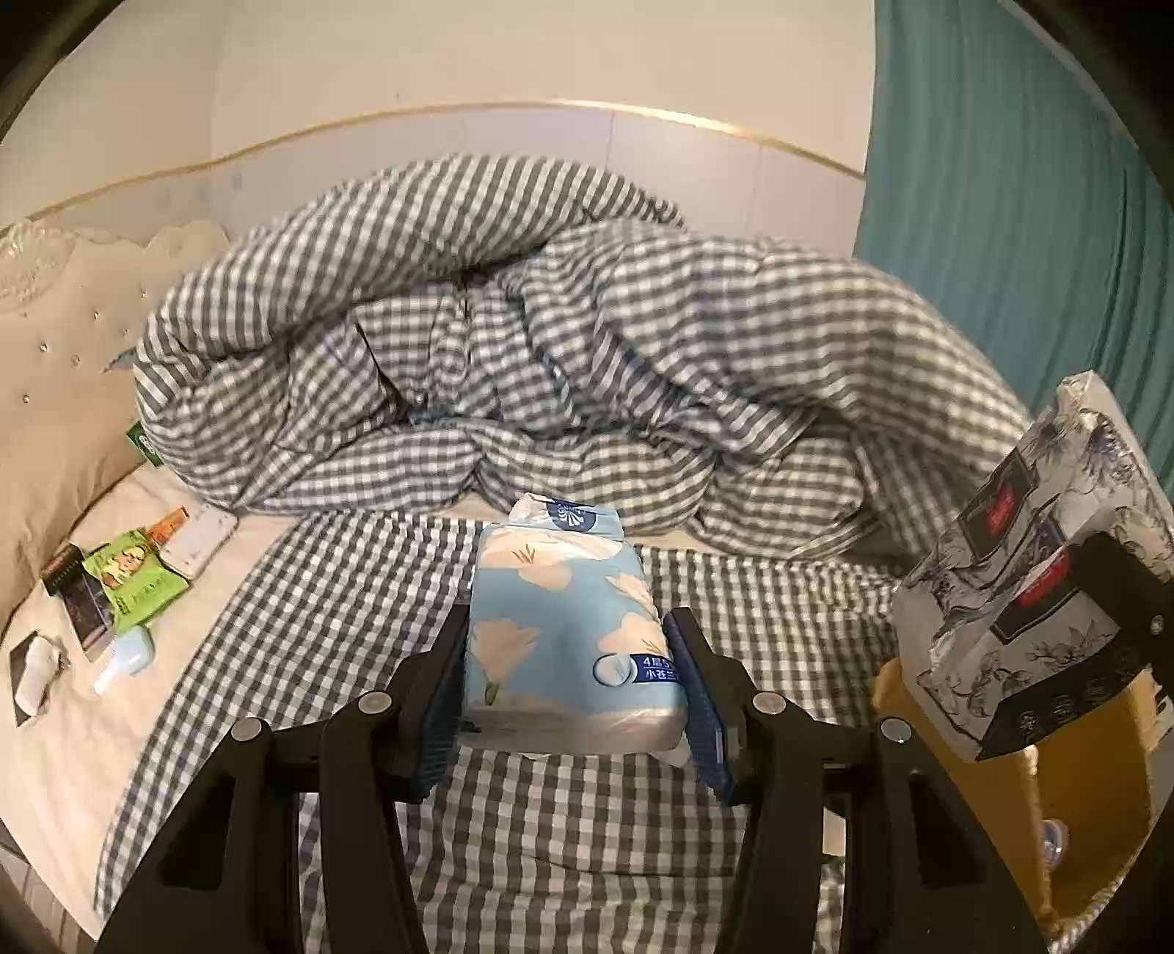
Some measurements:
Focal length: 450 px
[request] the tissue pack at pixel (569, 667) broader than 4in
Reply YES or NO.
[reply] NO
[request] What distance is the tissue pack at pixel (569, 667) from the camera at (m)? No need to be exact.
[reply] Looks like 0.10m.
